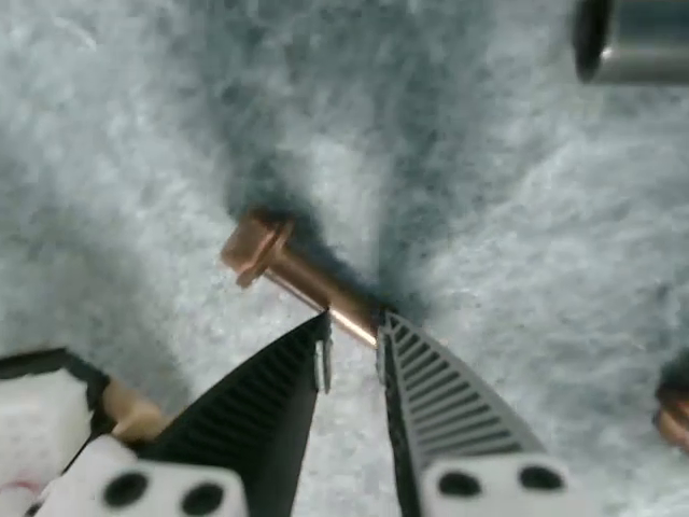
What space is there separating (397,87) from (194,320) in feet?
0.268

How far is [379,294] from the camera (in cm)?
12.0

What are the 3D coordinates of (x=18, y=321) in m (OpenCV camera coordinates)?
(-0.097, 0.019, 0.145)

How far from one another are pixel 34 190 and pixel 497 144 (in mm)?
108

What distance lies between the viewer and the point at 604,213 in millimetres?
101

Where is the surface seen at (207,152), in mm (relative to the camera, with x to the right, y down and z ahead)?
(-30, -23, 106)

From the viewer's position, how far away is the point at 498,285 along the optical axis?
4.46 inches

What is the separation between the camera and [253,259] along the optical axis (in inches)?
4.50

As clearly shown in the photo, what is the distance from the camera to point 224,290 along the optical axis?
0.413ft

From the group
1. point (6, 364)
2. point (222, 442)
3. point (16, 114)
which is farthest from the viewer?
point (6, 364)

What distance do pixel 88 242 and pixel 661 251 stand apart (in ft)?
0.439

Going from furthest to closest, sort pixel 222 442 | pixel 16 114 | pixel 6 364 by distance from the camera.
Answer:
pixel 6 364 > pixel 16 114 > pixel 222 442

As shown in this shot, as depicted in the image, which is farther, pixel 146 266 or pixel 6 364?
pixel 6 364

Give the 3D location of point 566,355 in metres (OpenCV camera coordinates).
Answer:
(0.055, 0.024, 0.121)

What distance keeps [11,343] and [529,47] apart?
16.3cm

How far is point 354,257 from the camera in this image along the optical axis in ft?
0.378

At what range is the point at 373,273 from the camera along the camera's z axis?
0.117 m

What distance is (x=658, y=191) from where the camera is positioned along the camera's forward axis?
0.097 meters

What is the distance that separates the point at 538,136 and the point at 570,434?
0.282ft

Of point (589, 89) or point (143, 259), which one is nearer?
point (589, 89)

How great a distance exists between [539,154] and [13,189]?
12.2 centimetres

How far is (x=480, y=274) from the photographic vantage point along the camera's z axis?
11.2cm
